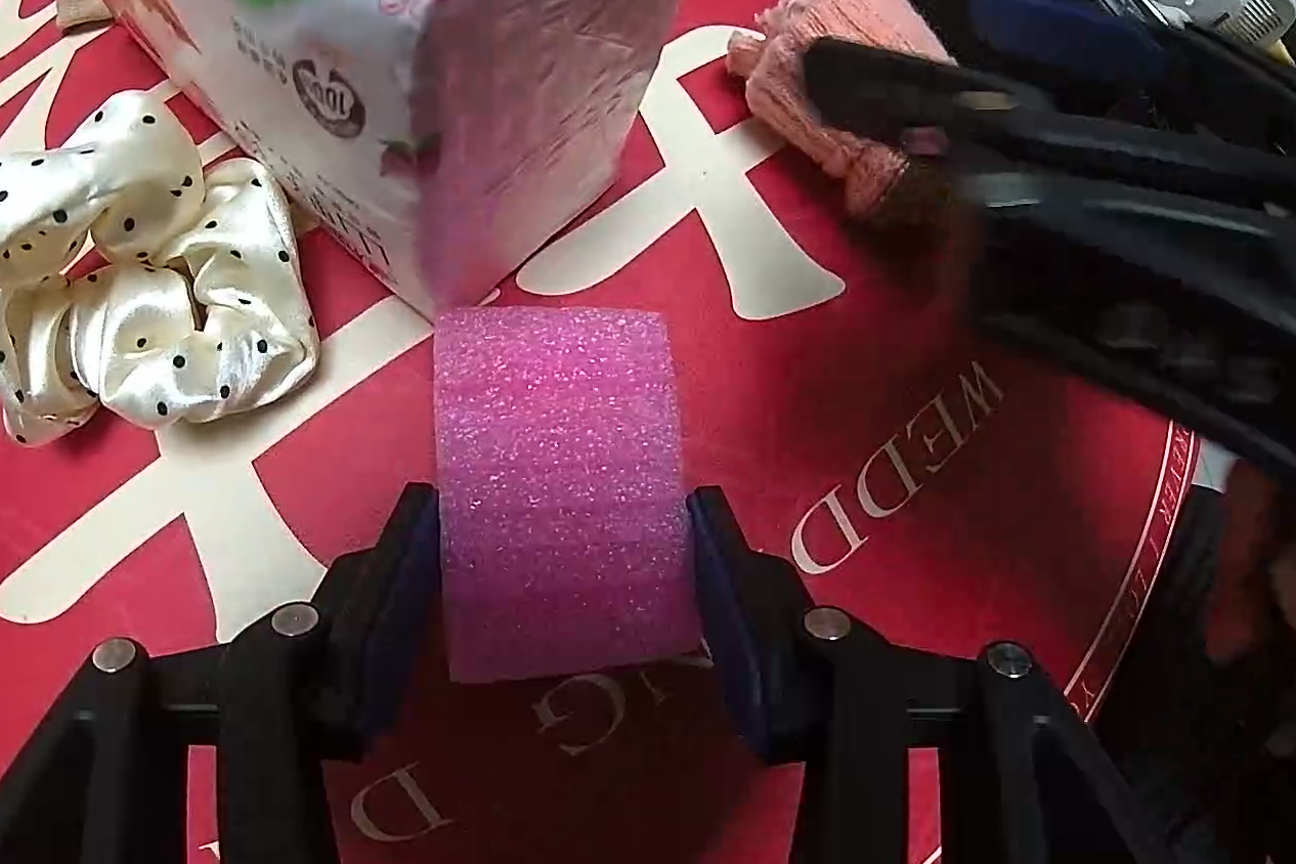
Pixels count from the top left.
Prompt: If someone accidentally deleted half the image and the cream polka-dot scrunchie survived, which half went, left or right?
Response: Right

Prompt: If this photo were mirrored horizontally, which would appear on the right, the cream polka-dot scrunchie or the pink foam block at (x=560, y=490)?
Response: The cream polka-dot scrunchie

